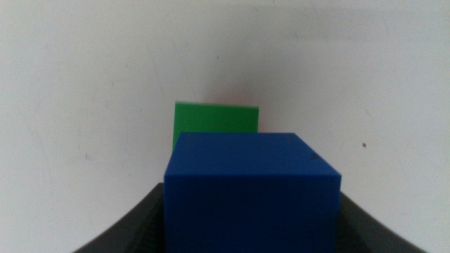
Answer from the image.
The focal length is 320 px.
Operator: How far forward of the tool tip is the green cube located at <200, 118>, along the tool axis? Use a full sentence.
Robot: In the pointing direction, the distance still to close between the jaws and the green cube located at <200, 118> is 8.9 cm.
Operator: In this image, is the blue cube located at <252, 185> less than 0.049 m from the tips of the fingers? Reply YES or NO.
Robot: YES
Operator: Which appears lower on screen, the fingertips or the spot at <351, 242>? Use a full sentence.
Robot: In the picture, the spot at <351, 242> appears lower than the fingertips.
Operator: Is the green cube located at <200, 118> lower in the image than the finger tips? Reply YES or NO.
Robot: NO.
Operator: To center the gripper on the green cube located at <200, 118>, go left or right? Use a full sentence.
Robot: The side of the gripper that the green cube located at <200, 118> is on is the left.
